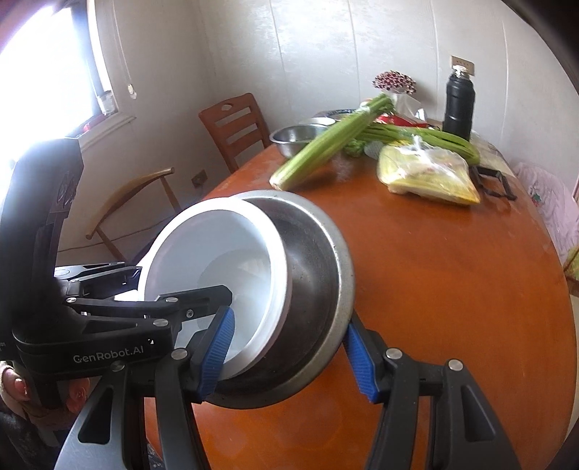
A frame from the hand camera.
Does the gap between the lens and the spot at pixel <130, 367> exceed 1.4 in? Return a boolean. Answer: True
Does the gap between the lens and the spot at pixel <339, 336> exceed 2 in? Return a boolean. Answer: True
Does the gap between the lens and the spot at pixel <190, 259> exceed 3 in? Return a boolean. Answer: True
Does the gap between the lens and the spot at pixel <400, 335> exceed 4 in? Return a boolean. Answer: True
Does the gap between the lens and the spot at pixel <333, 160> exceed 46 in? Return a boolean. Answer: False
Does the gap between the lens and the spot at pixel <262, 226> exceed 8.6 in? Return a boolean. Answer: False
